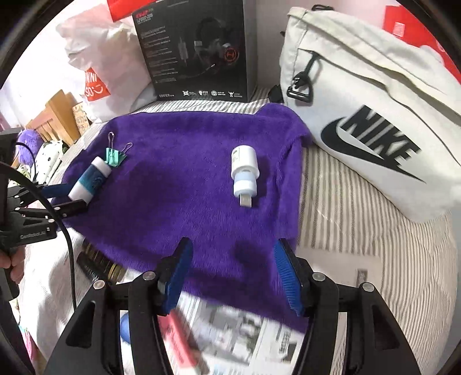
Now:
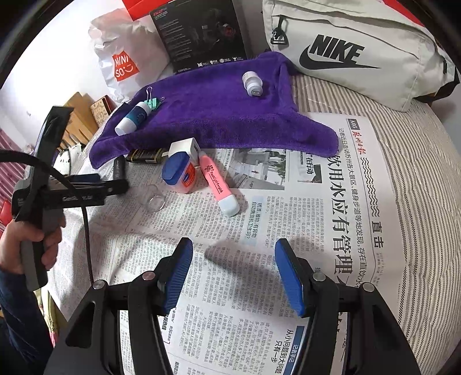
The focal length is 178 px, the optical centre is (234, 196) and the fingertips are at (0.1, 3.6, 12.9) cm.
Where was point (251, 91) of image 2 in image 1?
[240, 195]
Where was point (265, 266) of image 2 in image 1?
out of view
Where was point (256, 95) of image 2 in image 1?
[245, 205]
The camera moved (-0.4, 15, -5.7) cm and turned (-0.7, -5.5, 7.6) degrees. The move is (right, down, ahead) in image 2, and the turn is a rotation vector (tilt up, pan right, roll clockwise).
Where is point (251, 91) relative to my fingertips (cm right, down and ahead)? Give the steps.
Match in image 1: (240, 195)
Lens distortion: too large to triangulate
Estimated depth ≈ 22.9 cm
Right of the camera ≈ 2.6 cm
Down from the camera ≈ -15.5 cm
From the fingertips = (right, down, depth) - fingertips = (2.6, -15.5, 22.9) - (0.1, 3.6, 12.9) = (2.5, -19.1, 10.0) cm
Between the fingers? no
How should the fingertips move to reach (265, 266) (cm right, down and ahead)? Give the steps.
Match in image 1: out of view, so can't triangulate
Estimated depth ≈ 12.0 cm
Right of the camera ≈ 2.3 cm
Down from the camera ≈ 5.1 cm
From the fingertips = (right, down, depth) - fingertips = (2.3, 5.1, 12.0) - (0.1, 3.6, 12.9) = (2.2, 1.5, -0.9) cm
Between the fingers? maybe
